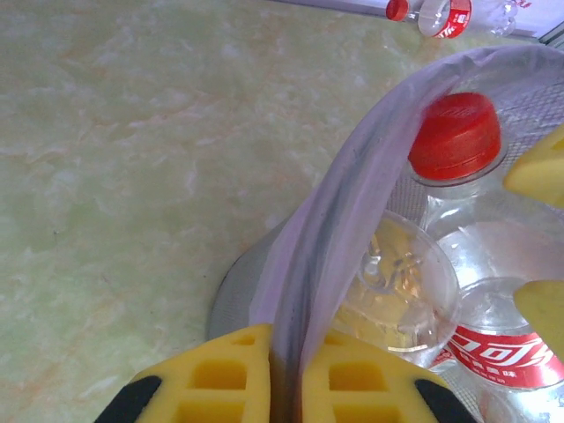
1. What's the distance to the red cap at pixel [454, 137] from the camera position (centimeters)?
10.7 cm
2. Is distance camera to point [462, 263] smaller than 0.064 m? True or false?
false
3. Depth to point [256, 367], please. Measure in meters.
0.067 m
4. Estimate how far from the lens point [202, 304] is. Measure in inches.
13.3 in
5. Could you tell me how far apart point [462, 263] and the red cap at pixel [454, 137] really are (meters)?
0.069 m
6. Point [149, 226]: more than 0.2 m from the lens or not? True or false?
true
